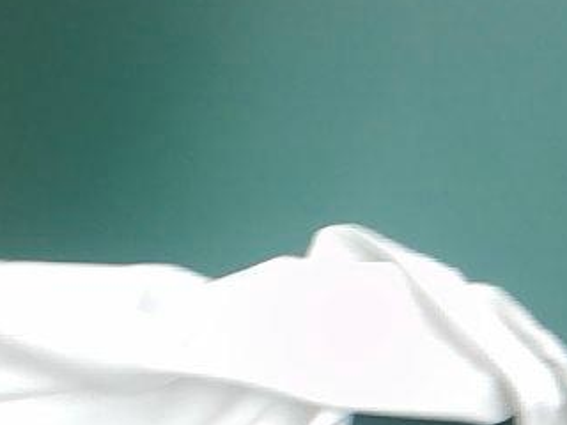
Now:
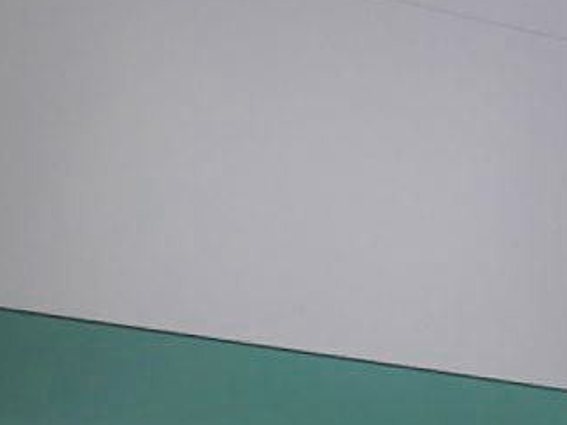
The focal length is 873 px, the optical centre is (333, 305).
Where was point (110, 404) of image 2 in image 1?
out of view
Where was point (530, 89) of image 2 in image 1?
out of view
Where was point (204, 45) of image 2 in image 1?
out of view
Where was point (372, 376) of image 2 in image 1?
out of view
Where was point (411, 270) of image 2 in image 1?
out of view
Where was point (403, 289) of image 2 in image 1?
out of view
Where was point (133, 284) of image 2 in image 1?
out of view
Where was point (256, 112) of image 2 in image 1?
out of view
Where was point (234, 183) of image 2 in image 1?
out of view
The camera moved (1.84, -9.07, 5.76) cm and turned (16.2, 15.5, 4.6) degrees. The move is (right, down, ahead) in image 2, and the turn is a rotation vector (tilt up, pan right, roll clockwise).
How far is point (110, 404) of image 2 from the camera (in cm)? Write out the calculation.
Match in image 1: out of view, so can't triangulate
Depth ≈ 45.3 cm
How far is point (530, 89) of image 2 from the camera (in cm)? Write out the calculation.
Match in image 1: out of view, so can't triangulate
Depth ≈ 72.0 cm
